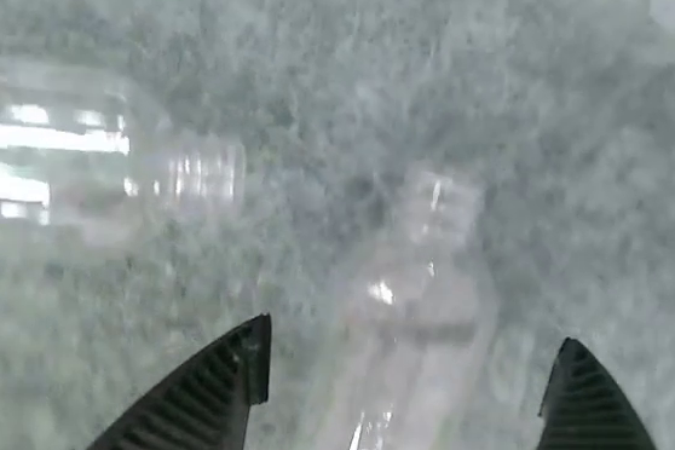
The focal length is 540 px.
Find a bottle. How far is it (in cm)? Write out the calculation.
Position in the image: (59, 160)
Edges: (75, 253), (90, 69)
Apparent size = sqrt((90 - 75)^2 + (253 - 69)^2) = 185 px
True size ≈ 5.1 cm
Distance = focal length * true size / apparent size = 540 * 5.1 / 185 = 14.9 cm
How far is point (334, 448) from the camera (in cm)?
18.4
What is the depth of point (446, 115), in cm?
14.3
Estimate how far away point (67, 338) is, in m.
0.17
